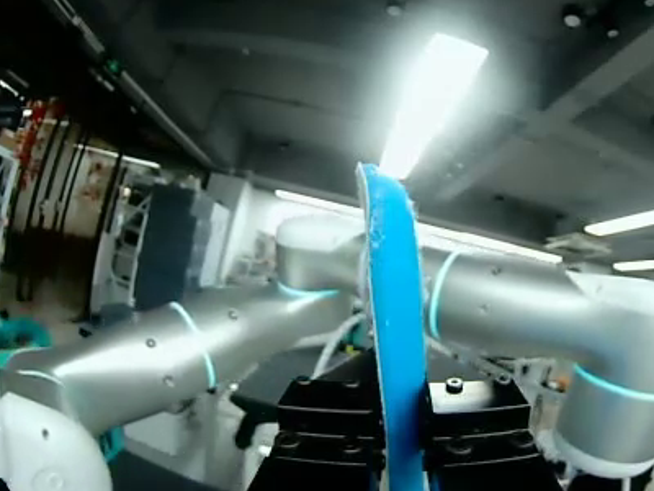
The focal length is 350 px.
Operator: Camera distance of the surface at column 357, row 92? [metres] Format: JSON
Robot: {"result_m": 3.02}
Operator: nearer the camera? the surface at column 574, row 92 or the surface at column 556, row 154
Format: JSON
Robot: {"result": "surface at column 574, row 92"}
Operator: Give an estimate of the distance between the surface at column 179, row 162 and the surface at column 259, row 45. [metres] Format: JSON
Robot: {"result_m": 2.60}
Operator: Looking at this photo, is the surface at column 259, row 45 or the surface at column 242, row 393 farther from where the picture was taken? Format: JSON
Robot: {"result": "surface at column 259, row 45"}
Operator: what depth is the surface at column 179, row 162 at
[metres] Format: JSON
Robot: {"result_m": 4.66}
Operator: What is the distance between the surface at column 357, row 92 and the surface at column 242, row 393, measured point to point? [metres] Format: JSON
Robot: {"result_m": 2.73}
